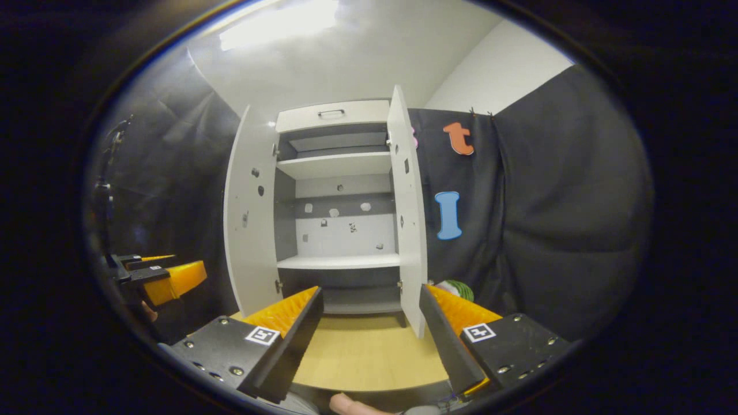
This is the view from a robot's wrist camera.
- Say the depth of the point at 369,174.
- 94.2 cm
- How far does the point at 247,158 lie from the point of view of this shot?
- 46.0 cm
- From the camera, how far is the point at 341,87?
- 168.3 cm
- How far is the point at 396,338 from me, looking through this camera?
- 53.6 cm
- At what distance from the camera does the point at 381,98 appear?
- 70.1 cm
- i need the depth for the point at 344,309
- 65.7 cm
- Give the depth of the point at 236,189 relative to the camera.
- 41.7 cm
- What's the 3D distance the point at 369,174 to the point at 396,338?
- 86.7 cm
